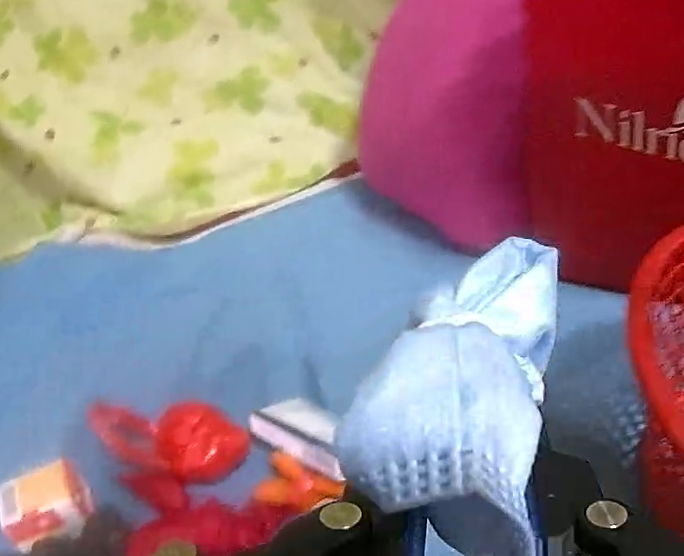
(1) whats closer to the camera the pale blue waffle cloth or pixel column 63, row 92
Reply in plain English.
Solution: In the comparison between the pale blue waffle cloth and pixel column 63, row 92, the closer to the camera is the pale blue waffle cloth.
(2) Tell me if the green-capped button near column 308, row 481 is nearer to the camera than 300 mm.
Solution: The camera can't see the green-capped button from here.
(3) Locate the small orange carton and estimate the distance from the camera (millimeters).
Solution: column 44, row 503, 348 mm
